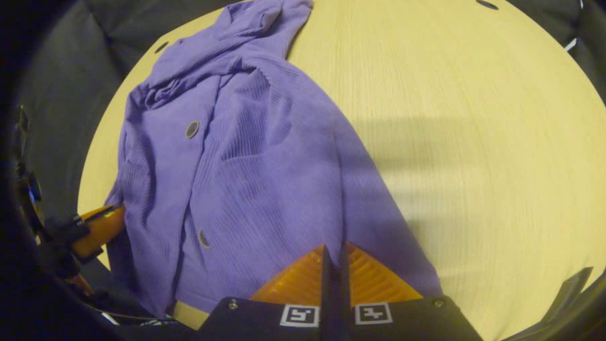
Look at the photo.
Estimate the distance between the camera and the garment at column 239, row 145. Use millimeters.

171mm

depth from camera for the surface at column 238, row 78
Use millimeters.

213mm

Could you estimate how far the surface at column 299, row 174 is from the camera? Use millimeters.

153mm

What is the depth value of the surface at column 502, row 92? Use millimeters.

133mm

